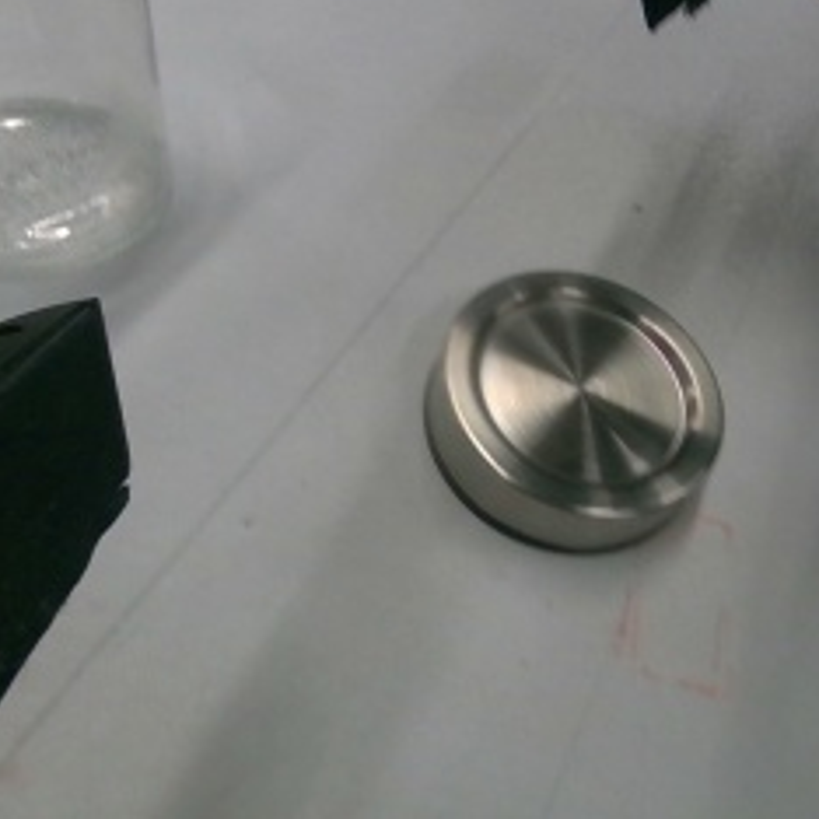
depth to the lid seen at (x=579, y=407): 0.182 meters
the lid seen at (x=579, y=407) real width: 0.068 meters
